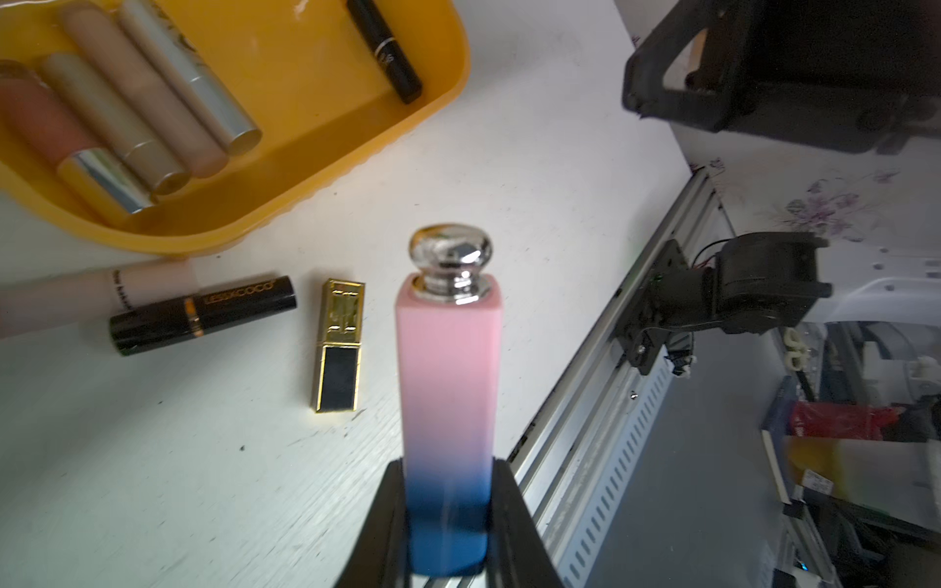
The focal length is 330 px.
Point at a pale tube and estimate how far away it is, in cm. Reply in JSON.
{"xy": [102, 290], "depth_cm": 15.4}
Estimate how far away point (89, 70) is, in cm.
16.0
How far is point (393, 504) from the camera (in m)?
0.075
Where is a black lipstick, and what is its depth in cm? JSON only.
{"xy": [204, 315], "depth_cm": 16.9}
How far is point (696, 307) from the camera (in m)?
0.375
